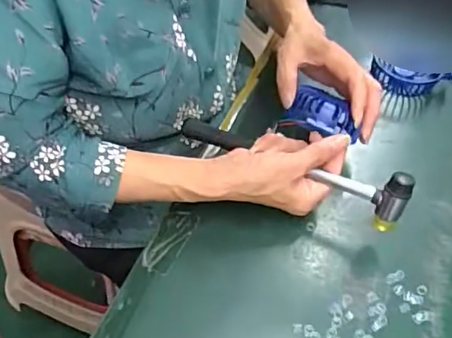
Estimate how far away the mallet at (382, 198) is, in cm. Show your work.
Edge pixels: (180, 132), (412, 192)
Physical span: about 24.2 cm
Span in pixels = sqrt((412 - 180)^2 + (192 - 132)^2) = 240 px
Focal length: about 480 px
Depth = focal length * physical span / span in pixels = 480 * 24.2 / 240 = 48.4 cm
